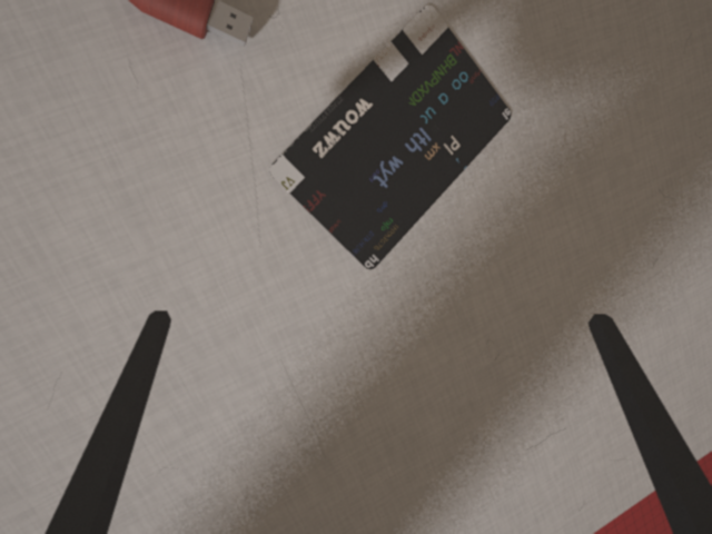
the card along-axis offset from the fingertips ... 8.2 cm
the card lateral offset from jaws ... right by 0.8 cm
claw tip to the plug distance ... 10.3 cm
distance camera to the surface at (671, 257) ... 21.8 cm
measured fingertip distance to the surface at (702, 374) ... 22.0 cm
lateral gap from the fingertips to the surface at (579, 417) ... right by 10.0 cm
